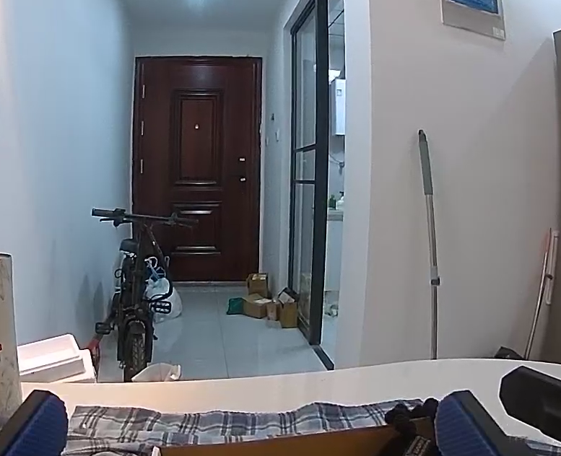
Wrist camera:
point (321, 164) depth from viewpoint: 256.3 cm
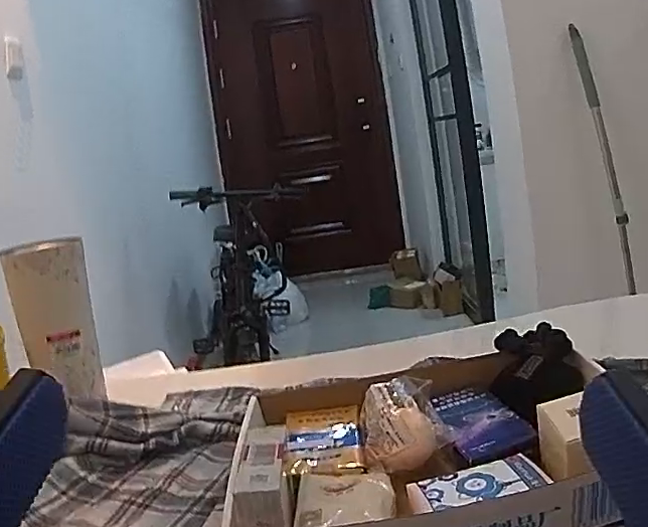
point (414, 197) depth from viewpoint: 391.0 cm
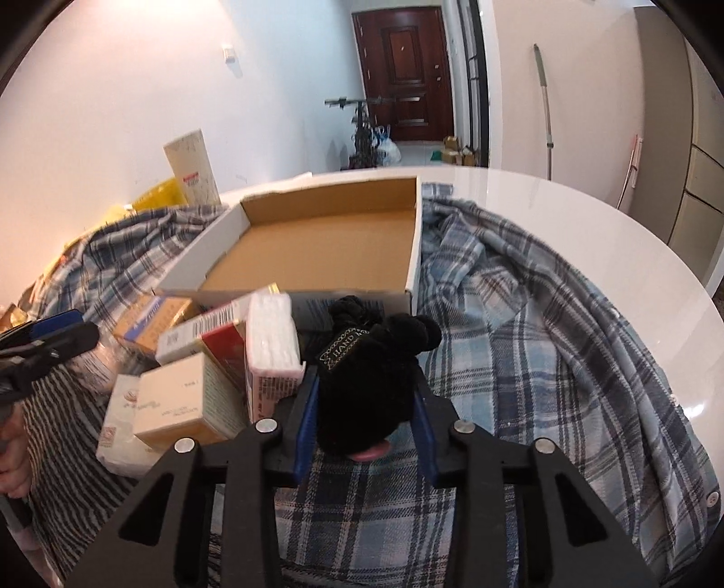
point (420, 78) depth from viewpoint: 279.7 cm
